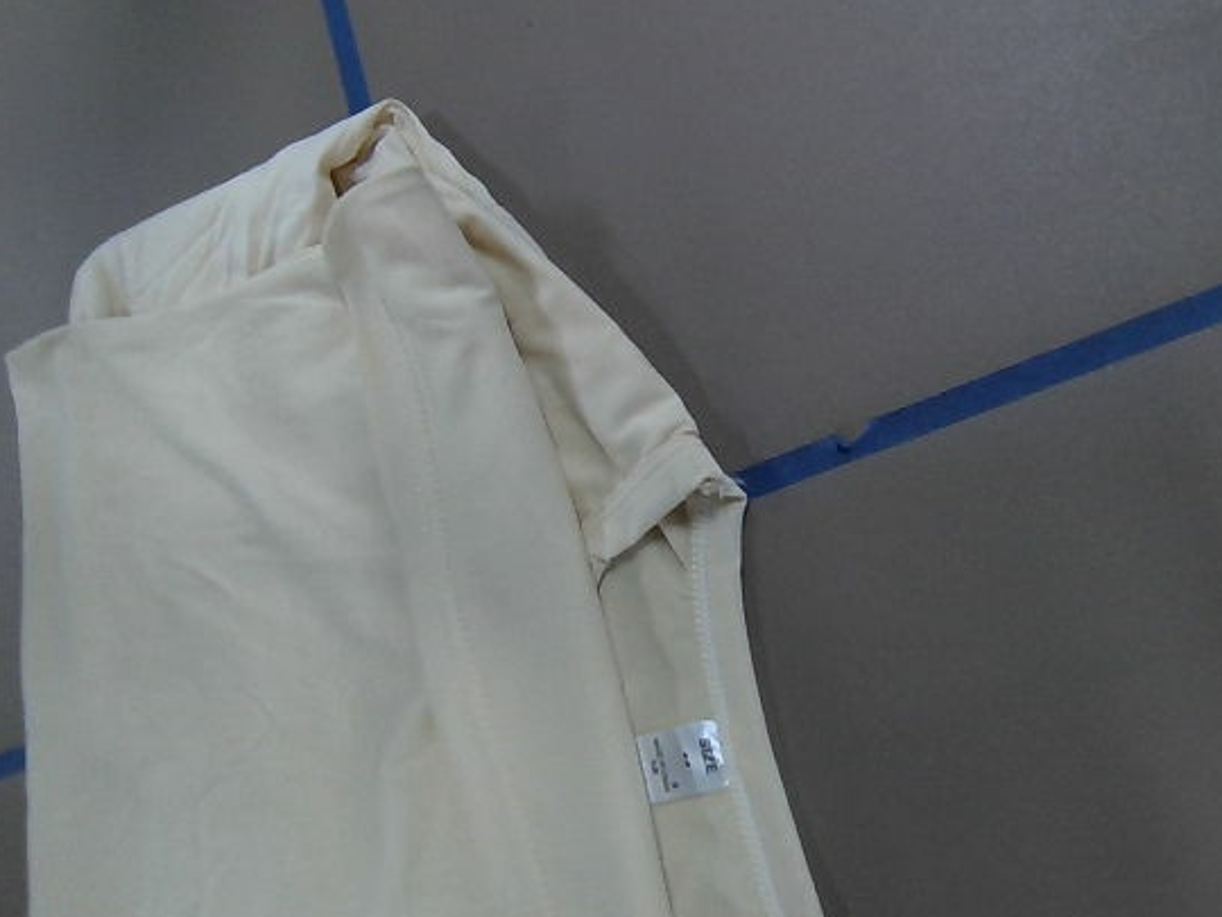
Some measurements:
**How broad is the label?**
2.5 centimeters

